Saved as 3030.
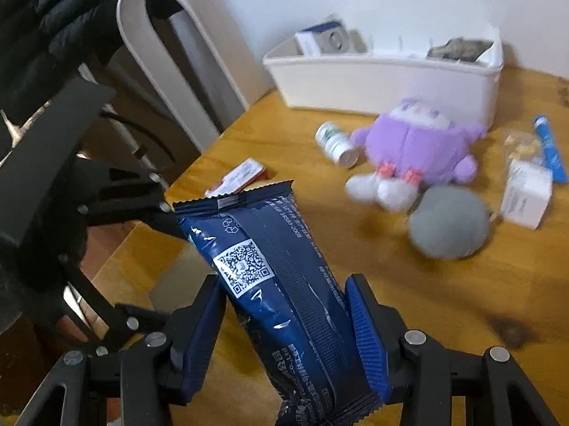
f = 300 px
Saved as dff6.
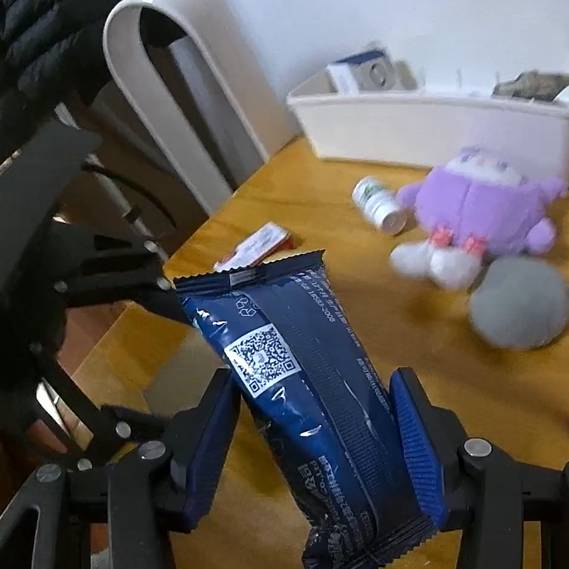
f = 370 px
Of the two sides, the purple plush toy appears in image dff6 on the right.
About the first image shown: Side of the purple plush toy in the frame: right.
